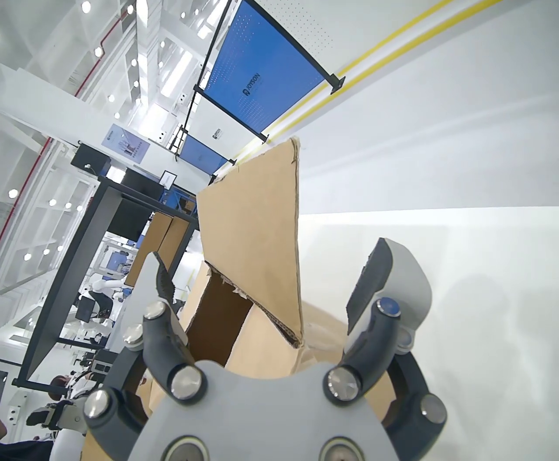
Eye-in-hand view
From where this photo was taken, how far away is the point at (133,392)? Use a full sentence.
The depth of the point at (133,392) is 0.07m.
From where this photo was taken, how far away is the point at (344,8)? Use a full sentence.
The depth of the point at (344,8) is 1.36m.
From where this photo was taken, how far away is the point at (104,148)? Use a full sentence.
The depth of the point at (104,148) is 2.92m.
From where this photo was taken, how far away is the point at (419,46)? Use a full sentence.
The depth of the point at (419,46) is 1.26m.
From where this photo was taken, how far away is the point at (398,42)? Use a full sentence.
The depth of the point at (398,42) is 1.38m.
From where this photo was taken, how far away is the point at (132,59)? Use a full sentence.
The depth of the point at (132,59) is 4.10m.
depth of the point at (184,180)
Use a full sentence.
Measured from the camera, the point at (184,180) is 3.36m away.
